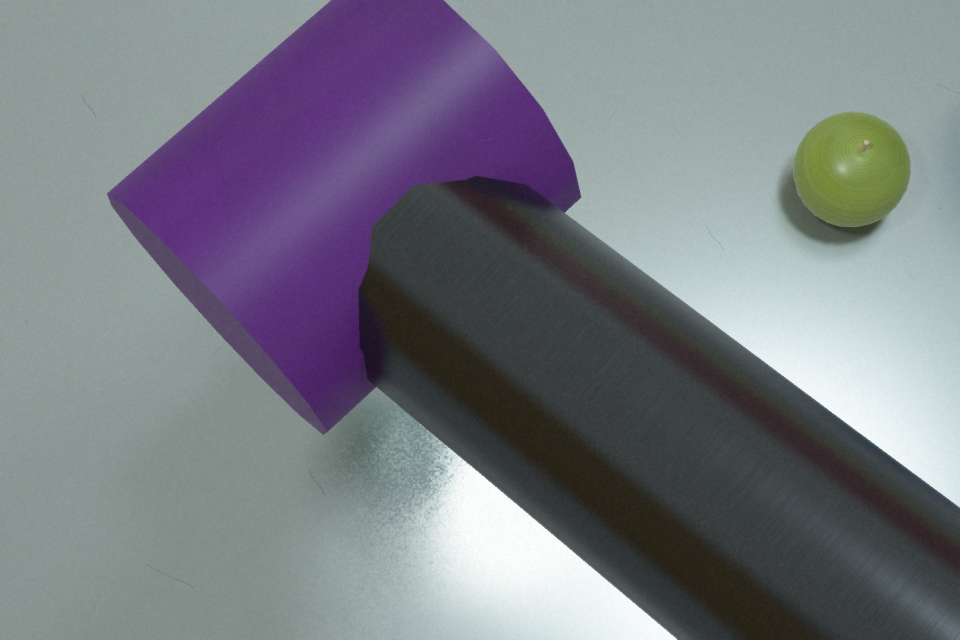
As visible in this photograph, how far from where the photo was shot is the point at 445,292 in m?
0.397

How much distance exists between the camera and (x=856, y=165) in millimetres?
861

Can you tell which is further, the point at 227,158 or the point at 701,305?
the point at 701,305

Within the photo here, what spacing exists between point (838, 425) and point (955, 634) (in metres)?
0.057

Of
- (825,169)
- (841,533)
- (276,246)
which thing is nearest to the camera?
(841,533)

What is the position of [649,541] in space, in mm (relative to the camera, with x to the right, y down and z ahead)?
(38, 49, 375)

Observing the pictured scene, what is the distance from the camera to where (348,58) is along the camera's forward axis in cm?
41.5

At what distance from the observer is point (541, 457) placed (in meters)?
0.388

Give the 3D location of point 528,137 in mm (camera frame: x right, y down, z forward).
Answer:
(12, -45, 418)

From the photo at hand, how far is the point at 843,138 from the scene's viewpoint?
86.6 cm

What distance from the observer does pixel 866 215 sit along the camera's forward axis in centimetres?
87.4

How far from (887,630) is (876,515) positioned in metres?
0.025

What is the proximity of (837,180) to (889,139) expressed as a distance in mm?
35

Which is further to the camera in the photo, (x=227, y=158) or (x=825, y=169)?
(x=825, y=169)

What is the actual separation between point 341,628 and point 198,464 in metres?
0.114

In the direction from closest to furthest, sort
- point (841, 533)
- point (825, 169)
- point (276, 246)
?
point (841, 533) < point (276, 246) < point (825, 169)

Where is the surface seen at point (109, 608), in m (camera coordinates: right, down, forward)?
(-0.189, 0.147, 0.859)

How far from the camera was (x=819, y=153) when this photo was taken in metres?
0.869

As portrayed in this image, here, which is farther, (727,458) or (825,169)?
(825,169)

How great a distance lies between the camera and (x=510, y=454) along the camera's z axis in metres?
0.394

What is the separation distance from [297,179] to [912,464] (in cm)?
55.2

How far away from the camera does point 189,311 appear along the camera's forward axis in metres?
0.902

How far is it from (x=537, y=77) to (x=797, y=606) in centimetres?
61.1
